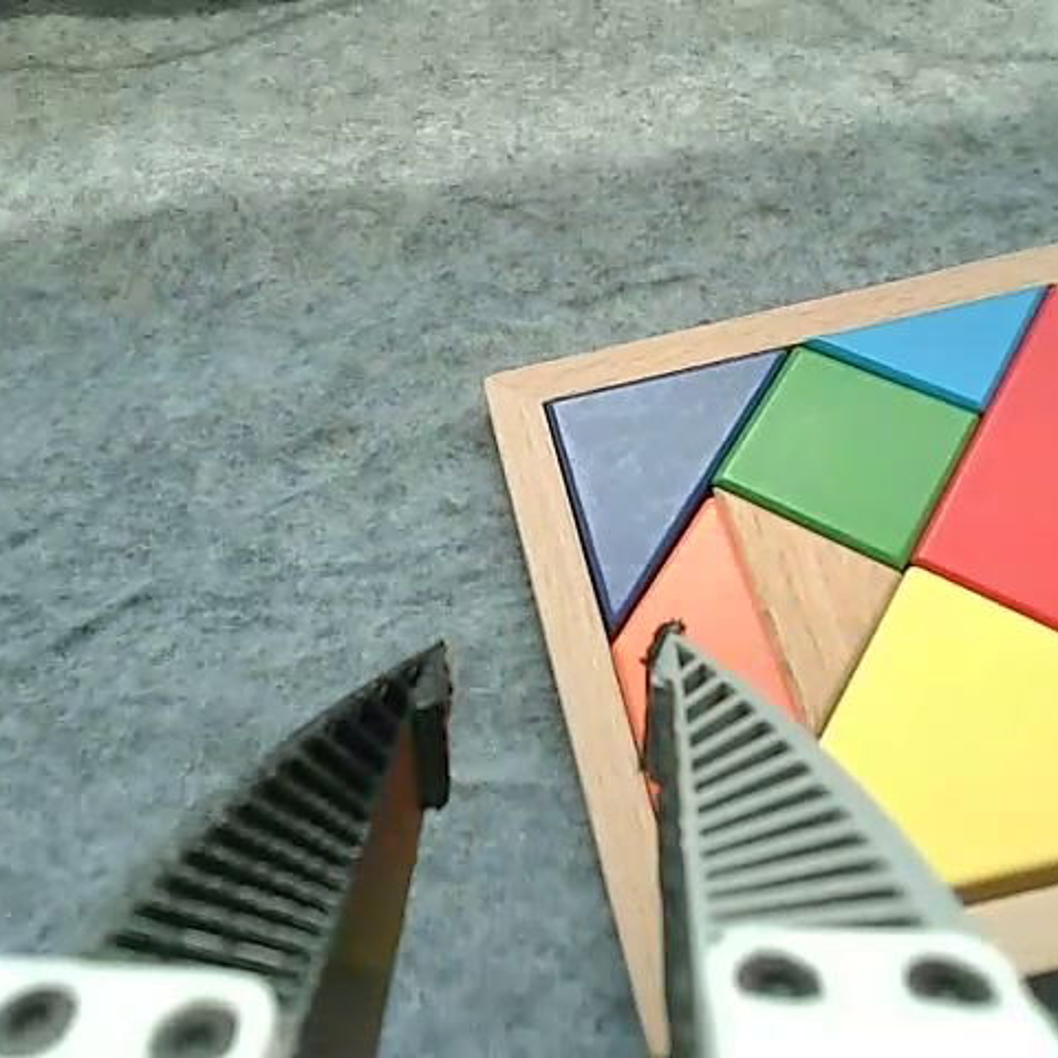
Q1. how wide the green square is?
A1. 3.4 centimeters

